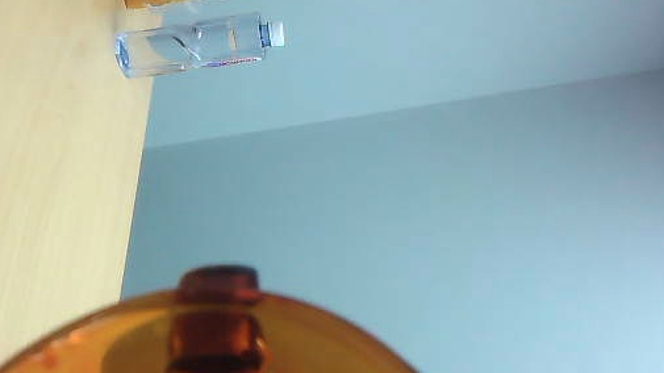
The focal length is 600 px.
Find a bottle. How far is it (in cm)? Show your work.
Pixel: (237, 40)
Edge pixels: (117, 57), (282, 32)
Span in the image = sqrt((282 - 117)^2 + (57 - 32)^2) = 167 px
Physical span ≈ 23.2 cm
Depth = focal length * physical span / span in the image = 600 * 23.2 / 167 = 83.4 cm
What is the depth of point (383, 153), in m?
2.42
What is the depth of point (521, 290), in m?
1.93
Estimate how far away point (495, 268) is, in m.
2.00
